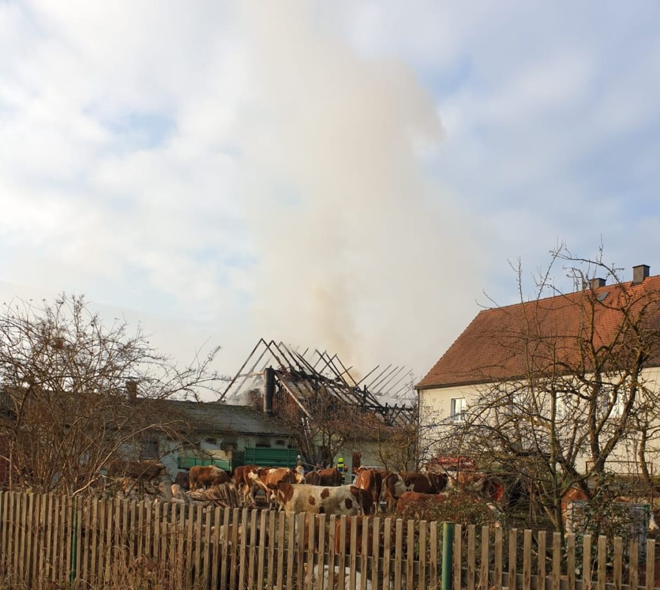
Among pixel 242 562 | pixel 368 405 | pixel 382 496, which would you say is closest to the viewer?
pixel 242 562

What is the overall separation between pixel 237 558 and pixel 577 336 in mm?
5518

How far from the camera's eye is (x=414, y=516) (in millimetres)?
10664

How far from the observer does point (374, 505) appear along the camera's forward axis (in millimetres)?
15742

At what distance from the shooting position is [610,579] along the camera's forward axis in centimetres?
791

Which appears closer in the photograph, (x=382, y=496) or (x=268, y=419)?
(x=382, y=496)

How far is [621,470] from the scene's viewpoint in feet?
38.4

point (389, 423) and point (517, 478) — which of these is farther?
point (389, 423)

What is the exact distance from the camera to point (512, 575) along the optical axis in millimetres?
5855

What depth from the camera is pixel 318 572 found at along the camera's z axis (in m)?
6.98

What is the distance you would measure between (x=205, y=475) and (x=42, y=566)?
1410cm

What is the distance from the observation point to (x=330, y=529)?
6953 millimetres

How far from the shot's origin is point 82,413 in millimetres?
10570

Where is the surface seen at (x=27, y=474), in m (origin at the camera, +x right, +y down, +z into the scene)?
(-4.61, 2.73, 11.35)

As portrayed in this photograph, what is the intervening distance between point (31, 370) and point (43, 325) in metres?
0.80

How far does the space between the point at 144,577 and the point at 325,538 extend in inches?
80.4

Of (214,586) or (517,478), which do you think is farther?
(517,478)

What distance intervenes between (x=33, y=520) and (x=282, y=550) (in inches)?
152

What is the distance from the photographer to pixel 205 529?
25.7 feet

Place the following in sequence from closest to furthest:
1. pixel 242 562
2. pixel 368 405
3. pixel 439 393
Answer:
pixel 242 562 < pixel 439 393 < pixel 368 405

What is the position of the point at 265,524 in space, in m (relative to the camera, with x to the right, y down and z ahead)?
(-0.64, 2.26, 7.36)

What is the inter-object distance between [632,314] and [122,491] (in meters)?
9.13

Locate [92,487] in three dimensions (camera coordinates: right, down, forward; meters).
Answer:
(-3.65, 2.95, 11.45)
